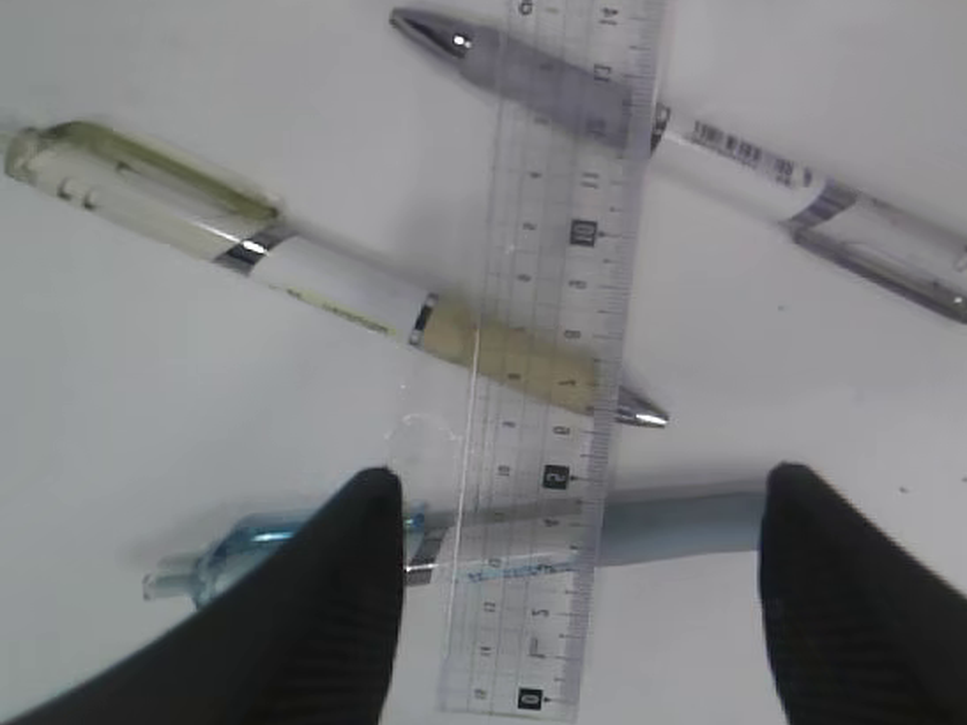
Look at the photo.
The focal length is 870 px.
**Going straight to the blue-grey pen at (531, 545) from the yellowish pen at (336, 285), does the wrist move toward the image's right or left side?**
right

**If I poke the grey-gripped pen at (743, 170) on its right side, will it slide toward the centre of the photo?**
yes

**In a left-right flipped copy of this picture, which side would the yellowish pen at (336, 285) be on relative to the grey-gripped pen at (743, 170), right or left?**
right

